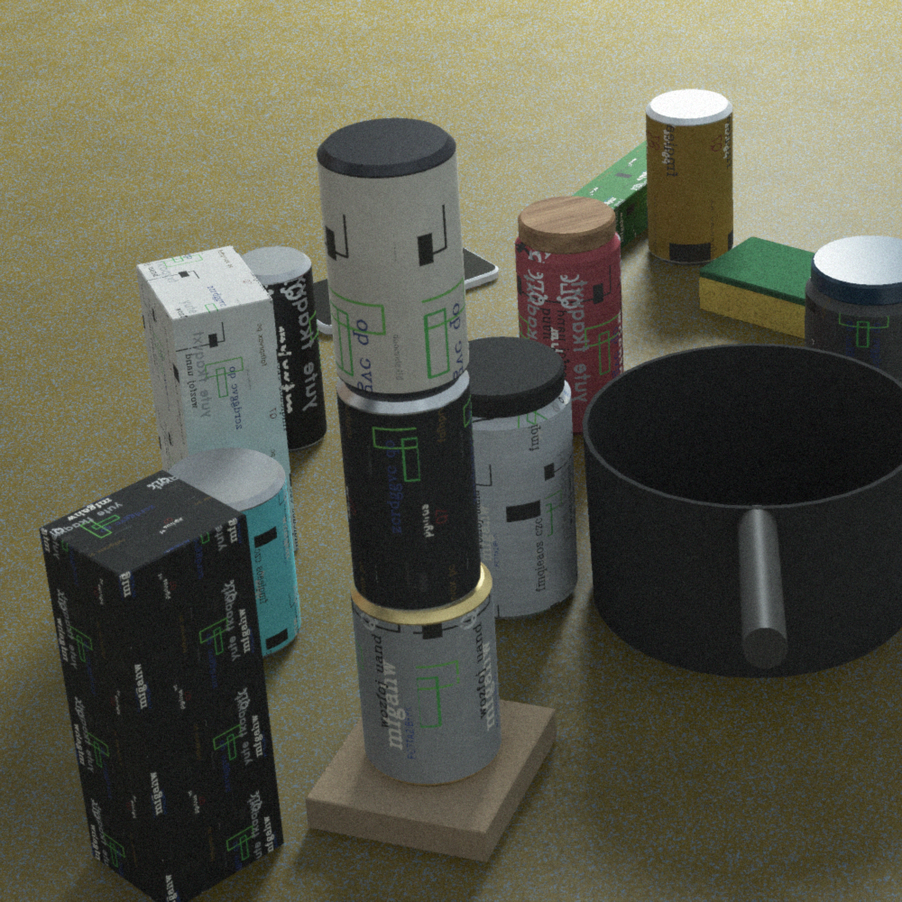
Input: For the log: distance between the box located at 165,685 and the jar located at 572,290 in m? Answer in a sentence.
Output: My estimate is 0.51m.
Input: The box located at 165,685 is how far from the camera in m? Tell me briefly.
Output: Somewhere near 1.18m.
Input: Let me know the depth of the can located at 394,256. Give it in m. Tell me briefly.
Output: 1.13m or so.
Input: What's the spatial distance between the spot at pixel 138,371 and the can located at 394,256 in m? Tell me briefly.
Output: About 0.67m, straight-line.
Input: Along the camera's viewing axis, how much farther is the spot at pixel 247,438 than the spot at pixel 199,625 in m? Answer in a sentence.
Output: The spot at pixel 247,438 is 0.30m farther back.
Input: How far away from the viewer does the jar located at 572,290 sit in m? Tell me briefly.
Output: Estimated at 1.59m.
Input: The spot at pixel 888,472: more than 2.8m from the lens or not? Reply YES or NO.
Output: NO
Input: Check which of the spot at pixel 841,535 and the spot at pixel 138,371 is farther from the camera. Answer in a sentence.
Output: My answer is the spot at pixel 138,371.
